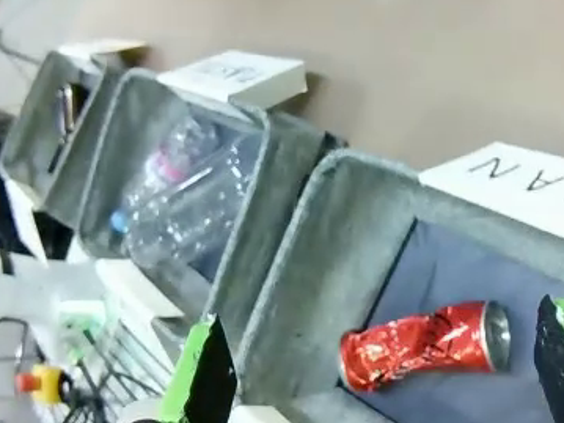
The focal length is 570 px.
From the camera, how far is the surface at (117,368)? 93.3 centimeters
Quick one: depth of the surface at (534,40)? 42.7 centimeters
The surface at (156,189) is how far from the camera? 64.3 centimeters
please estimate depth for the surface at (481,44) 46.0 centimeters
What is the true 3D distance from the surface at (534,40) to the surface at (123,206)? 49.5 centimeters
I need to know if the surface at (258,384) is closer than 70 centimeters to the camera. yes
